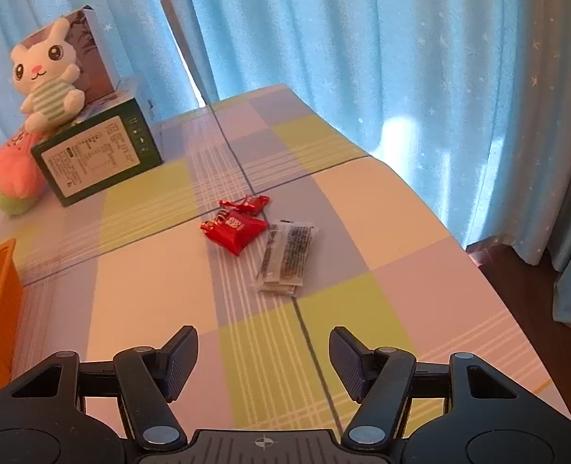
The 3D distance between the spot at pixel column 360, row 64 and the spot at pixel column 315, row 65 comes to 0.106 m.
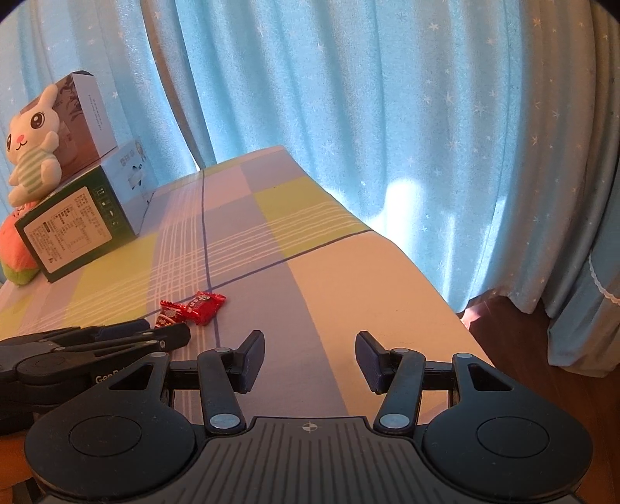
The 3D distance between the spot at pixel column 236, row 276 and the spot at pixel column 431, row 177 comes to 0.609 m.
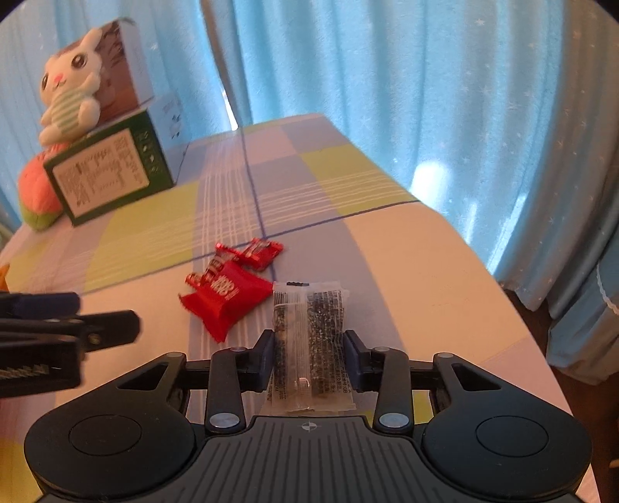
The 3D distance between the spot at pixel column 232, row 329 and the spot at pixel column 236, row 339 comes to 0.010 m.
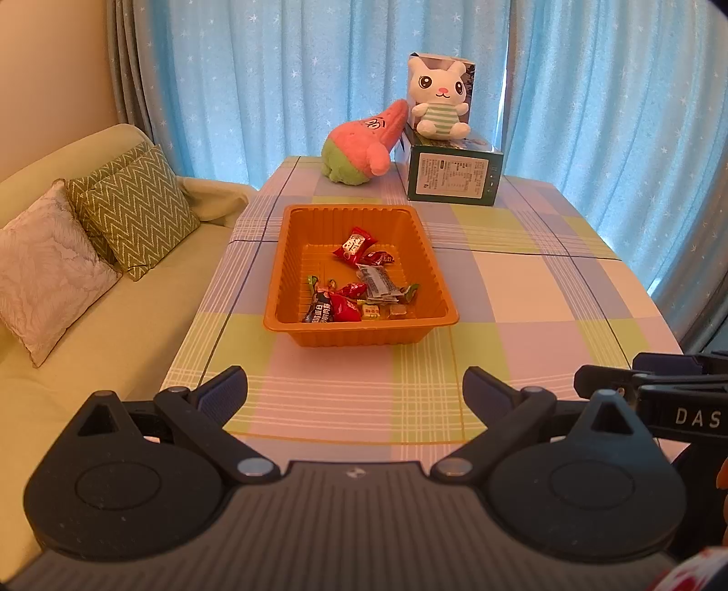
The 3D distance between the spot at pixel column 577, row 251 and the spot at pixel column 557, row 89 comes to 0.548 m.
